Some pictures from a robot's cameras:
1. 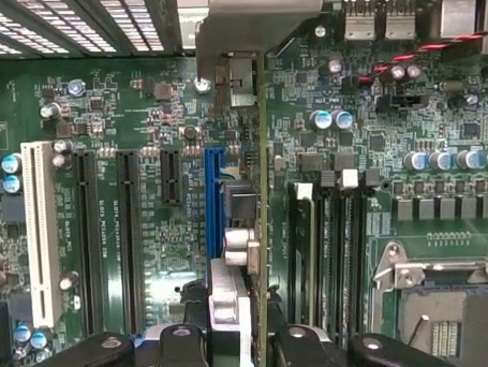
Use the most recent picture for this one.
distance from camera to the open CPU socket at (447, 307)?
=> 0.222 meters
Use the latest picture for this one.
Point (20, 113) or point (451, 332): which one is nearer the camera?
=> point (20, 113)
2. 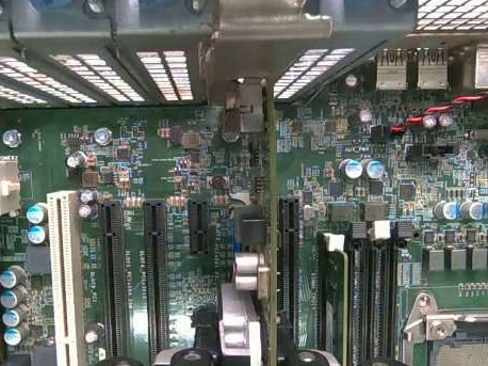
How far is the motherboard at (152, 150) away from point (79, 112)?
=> 0.038 meters
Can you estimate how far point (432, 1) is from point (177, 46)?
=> 0.084 meters
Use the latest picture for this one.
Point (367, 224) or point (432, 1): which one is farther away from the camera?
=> point (367, 224)
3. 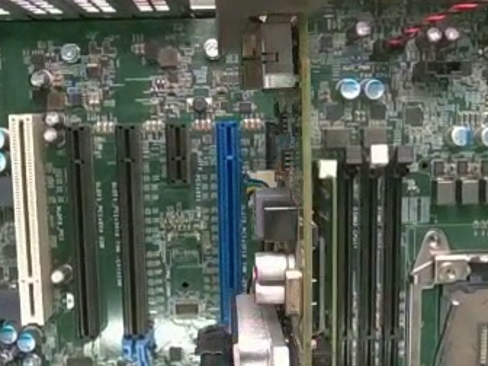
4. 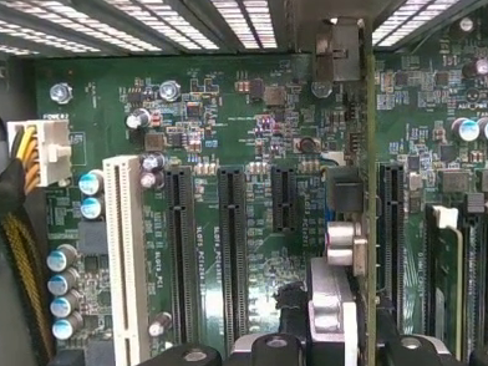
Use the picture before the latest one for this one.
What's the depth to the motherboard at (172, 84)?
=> 0.236 meters
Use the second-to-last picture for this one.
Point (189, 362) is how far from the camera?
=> 0.249 meters
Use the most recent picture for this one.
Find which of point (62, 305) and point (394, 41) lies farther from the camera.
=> point (62, 305)
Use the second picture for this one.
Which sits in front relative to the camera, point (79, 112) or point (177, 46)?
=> point (177, 46)
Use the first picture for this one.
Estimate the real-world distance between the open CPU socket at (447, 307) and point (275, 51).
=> 0.153 meters
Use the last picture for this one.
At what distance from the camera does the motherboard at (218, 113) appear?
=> 0.192 meters
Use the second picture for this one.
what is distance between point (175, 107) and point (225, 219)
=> 0.057 meters
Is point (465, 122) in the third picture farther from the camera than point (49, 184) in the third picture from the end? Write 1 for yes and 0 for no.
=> 1
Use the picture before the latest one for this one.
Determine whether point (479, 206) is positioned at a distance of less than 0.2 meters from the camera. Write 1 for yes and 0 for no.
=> 0
